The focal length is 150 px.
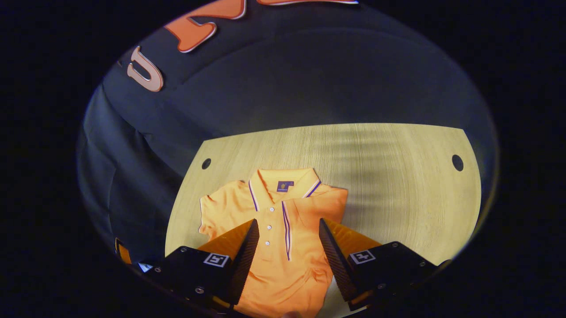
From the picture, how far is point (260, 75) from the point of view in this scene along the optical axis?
0.794 ft

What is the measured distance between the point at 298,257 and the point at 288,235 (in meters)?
0.057

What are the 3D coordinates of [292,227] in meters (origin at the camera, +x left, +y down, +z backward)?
(-0.017, 0.142, -0.253)

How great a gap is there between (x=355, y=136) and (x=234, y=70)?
13.36 inches

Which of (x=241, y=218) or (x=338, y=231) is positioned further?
(x=241, y=218)

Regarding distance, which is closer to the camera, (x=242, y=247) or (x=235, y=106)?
(x=242, y=247)

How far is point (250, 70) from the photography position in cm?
22.9

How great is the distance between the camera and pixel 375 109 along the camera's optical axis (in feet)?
0.887

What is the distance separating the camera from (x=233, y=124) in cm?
46.4

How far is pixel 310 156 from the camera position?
1.131 feet

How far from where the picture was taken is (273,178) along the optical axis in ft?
1.114

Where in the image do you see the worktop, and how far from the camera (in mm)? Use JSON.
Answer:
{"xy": [398, 185], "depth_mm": 218}

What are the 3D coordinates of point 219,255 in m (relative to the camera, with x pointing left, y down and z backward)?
(0.040, 0.065, -0.064)

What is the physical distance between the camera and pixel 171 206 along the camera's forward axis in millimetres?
720

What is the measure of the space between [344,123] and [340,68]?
0.640ft

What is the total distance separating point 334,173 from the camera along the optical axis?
29.6cm

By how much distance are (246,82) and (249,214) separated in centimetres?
34.3

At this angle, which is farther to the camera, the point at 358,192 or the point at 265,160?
the point at 265,160
